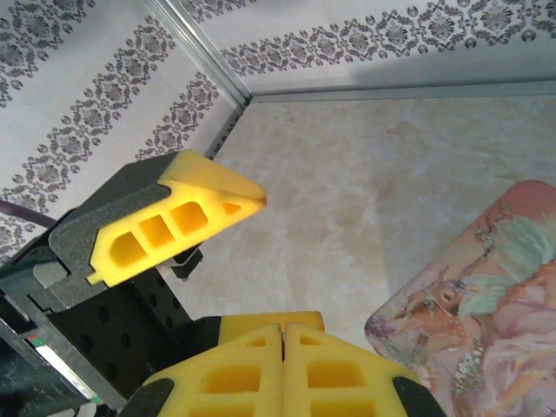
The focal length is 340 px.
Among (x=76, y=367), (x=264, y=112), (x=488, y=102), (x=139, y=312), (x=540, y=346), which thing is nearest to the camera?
(x=76, y=367)

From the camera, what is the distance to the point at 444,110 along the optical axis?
44.1 cm

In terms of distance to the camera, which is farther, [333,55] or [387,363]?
[333,55]

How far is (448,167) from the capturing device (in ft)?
1.30

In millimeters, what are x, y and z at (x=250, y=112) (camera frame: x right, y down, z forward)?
(-57, -206, 707)

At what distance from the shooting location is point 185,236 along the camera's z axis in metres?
0.11

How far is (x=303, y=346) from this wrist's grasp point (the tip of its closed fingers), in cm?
1.8

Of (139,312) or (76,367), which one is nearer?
(76,367)

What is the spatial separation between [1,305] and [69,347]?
26 millimetres

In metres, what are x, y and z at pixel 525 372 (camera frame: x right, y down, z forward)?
(0.149, 0.097, 0.204)

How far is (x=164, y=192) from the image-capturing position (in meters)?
0.11

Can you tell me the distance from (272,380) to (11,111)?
0.63 meters

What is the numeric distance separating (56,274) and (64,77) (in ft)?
1.89

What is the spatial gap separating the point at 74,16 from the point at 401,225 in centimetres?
59.1

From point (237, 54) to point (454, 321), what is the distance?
61.7 centimetres

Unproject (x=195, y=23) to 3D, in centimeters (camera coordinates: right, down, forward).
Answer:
(-15.9, -36.3, 65.0)

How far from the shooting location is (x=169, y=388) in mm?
61

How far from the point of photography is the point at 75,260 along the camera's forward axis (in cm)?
10.4

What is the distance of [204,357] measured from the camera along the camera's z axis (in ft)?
0.23

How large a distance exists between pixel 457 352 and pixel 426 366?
0.88 inches

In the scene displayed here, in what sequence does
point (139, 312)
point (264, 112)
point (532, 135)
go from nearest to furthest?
point (139, 312) < point (532, 135) < point (264, 112)

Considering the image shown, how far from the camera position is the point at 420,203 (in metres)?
0.39

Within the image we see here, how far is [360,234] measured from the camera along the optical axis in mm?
417

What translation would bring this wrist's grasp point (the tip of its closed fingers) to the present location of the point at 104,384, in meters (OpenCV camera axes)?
(-0.064, 0.028, 0.030)

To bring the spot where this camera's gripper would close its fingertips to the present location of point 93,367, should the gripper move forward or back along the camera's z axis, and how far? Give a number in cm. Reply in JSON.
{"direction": "forward", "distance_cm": 2.6}

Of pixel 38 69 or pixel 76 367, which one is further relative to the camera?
pixel 38 69

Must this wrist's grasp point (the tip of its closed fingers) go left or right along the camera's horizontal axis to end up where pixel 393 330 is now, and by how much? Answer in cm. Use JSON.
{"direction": "right", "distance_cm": 8.7}
